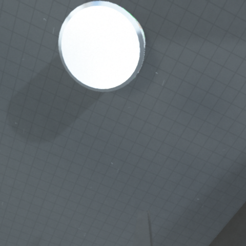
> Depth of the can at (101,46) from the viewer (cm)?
19.1cm
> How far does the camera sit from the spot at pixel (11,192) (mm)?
405mm
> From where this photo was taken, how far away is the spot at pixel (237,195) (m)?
0.365m
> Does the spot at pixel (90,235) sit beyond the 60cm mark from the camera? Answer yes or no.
no
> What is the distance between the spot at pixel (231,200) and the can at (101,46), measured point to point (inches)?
12.9in
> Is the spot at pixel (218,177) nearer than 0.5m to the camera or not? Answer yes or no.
yes
